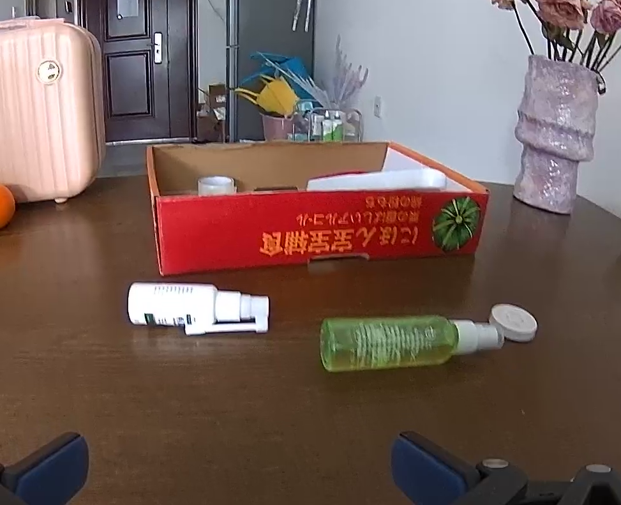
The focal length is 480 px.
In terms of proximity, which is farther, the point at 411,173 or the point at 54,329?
the point at 411,173

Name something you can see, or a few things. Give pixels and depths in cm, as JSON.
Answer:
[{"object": "white spray bottle", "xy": [196, 308], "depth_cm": 31.4}, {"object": "red box", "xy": [318, 239], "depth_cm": 42.5}, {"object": "green spray bottle", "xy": [410, 341], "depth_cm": 29.0}]

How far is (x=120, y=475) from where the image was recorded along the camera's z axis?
0.658 ft

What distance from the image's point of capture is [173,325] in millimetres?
325

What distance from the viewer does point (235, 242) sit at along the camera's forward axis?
0.400m

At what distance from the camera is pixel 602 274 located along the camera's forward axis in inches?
19.72

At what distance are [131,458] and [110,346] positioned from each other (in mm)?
103

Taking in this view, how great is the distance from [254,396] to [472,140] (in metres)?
1.252

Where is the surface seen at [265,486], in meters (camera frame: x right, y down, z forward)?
(-0.019, 0.111, 0.208)

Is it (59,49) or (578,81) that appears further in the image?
(578,81)

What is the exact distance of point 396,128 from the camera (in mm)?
1862

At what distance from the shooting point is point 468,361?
31.7 cm

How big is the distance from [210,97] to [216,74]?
1.672ft

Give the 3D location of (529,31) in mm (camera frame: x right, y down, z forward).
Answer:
(552, -556, 1004)

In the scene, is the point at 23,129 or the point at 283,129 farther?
the point at 283,129

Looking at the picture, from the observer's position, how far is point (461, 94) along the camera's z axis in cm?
136.7

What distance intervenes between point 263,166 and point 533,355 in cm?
41.0

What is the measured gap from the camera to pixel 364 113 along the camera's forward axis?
218.4 centimetres
